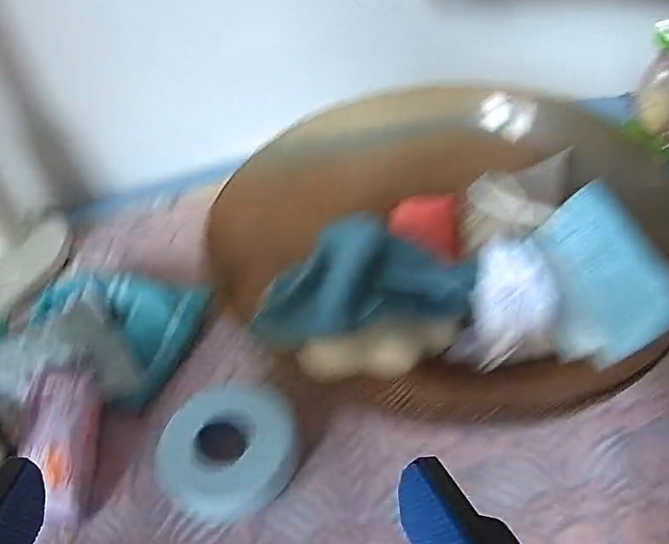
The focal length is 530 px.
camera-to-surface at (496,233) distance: 0.277 m.
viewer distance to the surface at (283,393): 0.284 m.
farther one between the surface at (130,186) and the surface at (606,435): The surface at (130,186).
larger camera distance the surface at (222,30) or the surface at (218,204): The surface at (222,30).
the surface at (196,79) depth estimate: 0.454 m.
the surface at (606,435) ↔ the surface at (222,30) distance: 0.421 m.
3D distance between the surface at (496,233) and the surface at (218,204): 0.158 m.
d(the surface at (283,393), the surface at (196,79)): 0.313 m.
